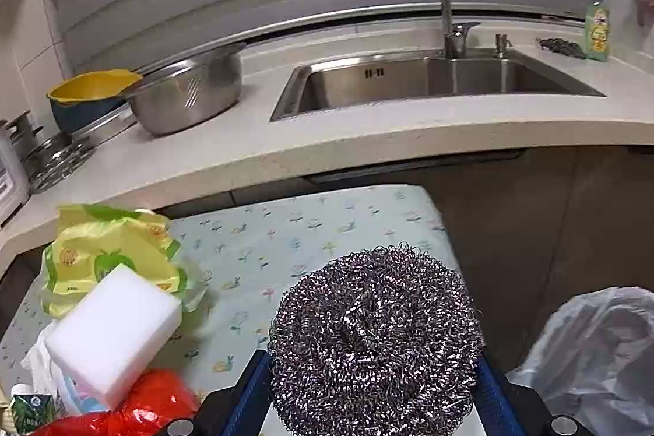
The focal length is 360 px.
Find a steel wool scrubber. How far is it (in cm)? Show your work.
Pixel: (373, 358)
Endpoints: (272, 379), (482, 337)
Apparent size = √((482 − 272)² + (379 − 337)²) = 214 px
Physical size ≈ 6.7 cm
Depth = focal length × physical size / apparent size = 360 × 6.7 / 214 = 11.3 cm
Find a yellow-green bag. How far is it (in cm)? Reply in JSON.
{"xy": [108, 246], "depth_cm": 25.9}
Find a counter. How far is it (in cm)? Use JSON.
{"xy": [371, 129], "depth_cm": 41.8}
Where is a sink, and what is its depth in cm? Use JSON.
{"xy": [429, 77], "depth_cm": 80.0}
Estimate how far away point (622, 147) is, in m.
0.452
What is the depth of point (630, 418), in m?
0.320
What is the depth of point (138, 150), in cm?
54.0
